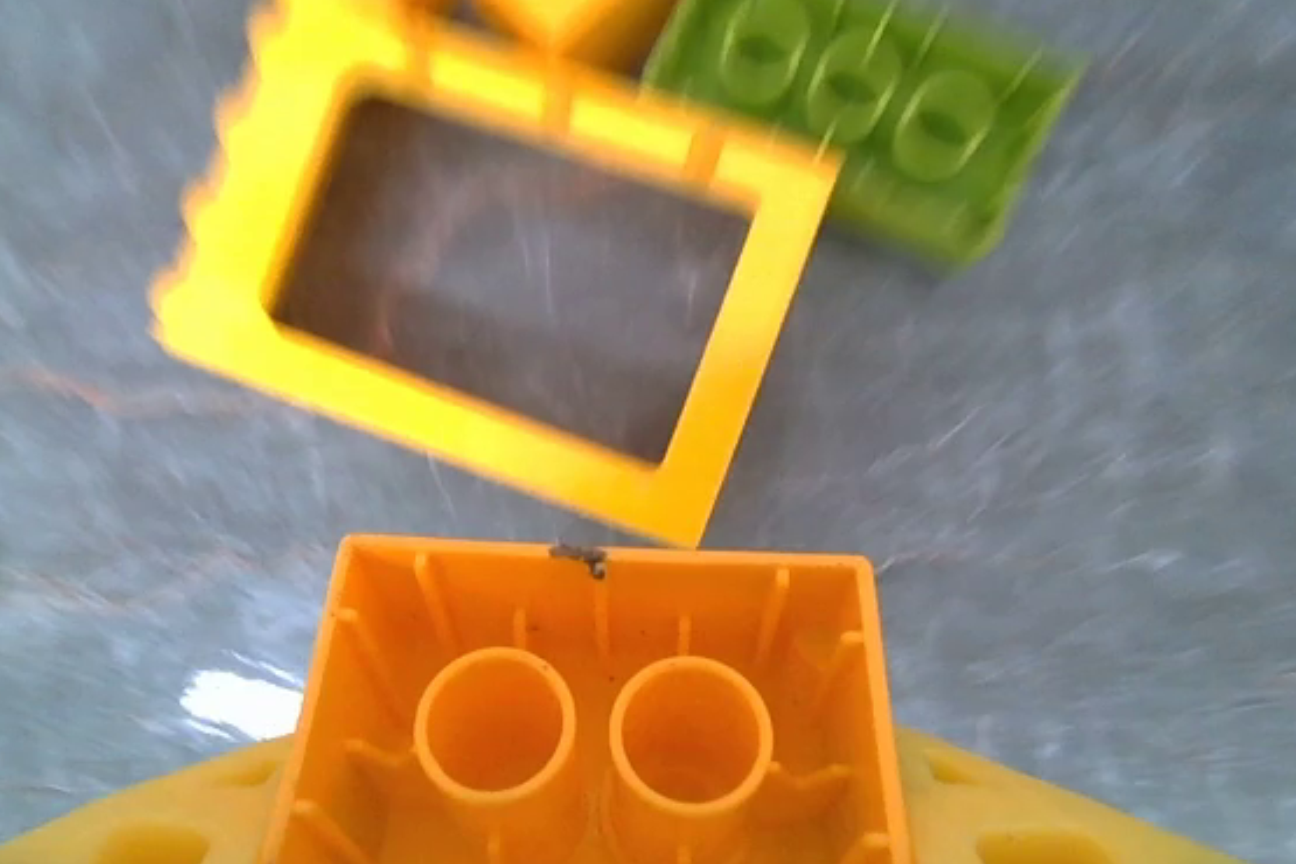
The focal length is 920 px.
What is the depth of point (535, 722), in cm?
7.9
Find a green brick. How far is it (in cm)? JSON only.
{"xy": [944, 106], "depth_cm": 14.9}
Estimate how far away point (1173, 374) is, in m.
0.16
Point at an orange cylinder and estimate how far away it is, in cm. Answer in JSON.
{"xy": [496, 718], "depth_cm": 7.8}
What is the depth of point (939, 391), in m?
0.17
